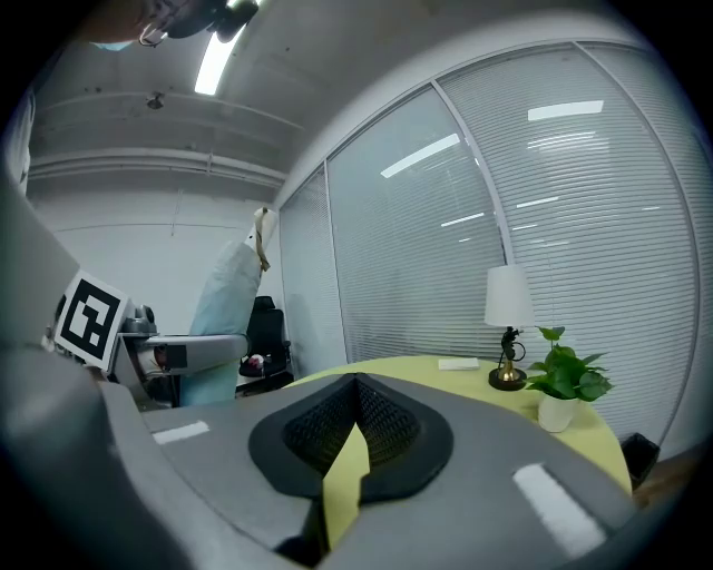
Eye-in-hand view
What's the z-distance of the spot at x=228, y=302 from the camera? No need to be exact. Reply in plain English.

The photo places the spot at x=228, y=302 at a depth of 15 centimeters.

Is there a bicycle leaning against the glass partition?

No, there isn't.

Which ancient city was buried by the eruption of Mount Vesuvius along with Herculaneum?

Pompeii

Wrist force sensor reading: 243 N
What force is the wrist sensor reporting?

The wrist sensor is reporting 243 N.

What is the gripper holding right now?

The gripper doesn't appear to be holding anything.

How far off is the spot at pixel x=446, y=298 from the spot at pixel x=349, y=310? No need to be exact. Reply in plain English.

As the crow flies, the spot at pixel x=349, y=310 to the spot at pixel x=446, y=298 is 69 centimeters.

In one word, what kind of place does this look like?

Office

Give me the direct distance from the spot at pixel x=498, y=303 to the spot at pixel x=287, y=353. No need to be exact. Reply in plain English.

The estimated distance from the spot at pixel x=287, y=353 to the spot at pixel x=498, y=303 is 194 centimeters.

So how far is the spot at x=228, y=302 from the spot at pixel x=319, y=295? No need to be exact. Reply in plain English.

Measured point to point, the spot at x=228, y=302 and the spot at pixel x=319, y=295 are 136 centimeters apart.

